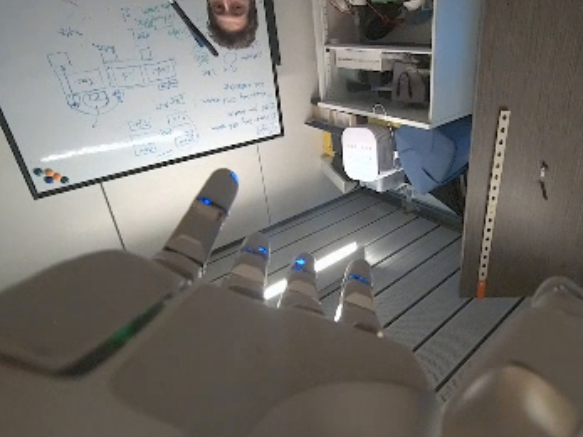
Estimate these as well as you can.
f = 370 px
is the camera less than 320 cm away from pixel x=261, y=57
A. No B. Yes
B

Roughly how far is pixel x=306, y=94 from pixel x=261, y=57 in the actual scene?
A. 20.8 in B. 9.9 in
A

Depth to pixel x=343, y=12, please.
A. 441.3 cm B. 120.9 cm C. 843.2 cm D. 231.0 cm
D

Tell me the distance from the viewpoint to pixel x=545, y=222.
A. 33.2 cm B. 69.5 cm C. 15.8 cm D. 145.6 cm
D

